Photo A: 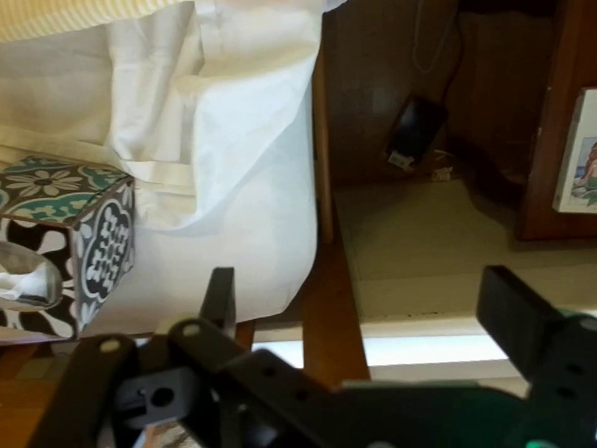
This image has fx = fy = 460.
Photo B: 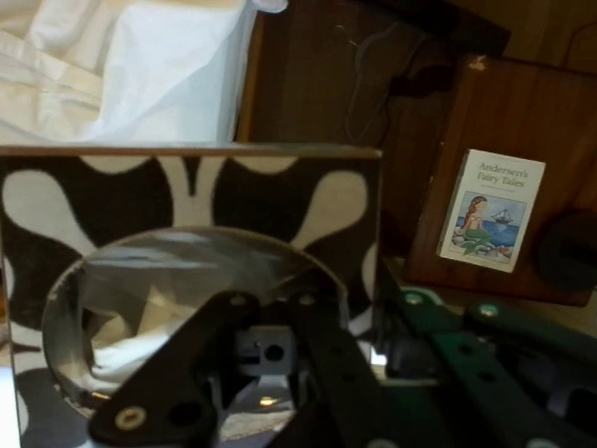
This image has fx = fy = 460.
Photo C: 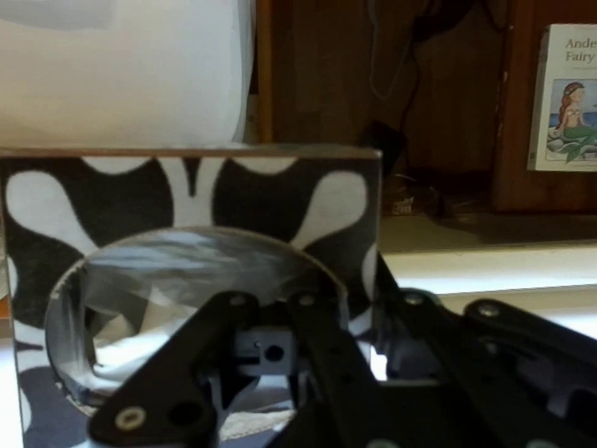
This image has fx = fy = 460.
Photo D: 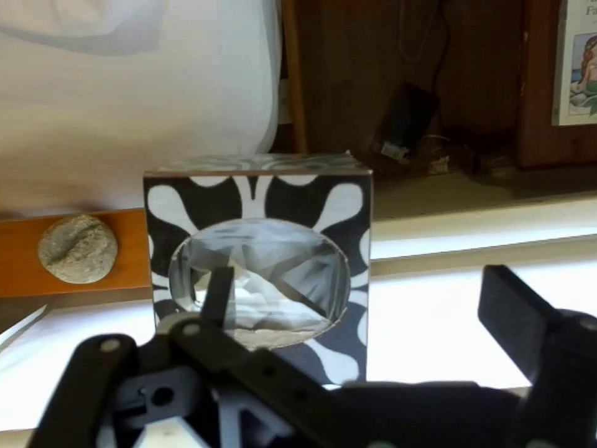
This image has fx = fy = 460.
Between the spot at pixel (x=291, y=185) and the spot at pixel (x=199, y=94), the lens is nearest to the spot at pixel (x=291, y=185).
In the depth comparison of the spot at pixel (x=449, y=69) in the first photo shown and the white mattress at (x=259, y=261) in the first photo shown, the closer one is the white mattress at (x=259, y=261) in the first photo shown.
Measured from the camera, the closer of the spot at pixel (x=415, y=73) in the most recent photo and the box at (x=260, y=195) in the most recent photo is the box at (x=260, y=195) in the most recent photo.
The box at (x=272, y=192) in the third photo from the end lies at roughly 125mm from the camera.
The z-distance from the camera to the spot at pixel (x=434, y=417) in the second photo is 88mm.
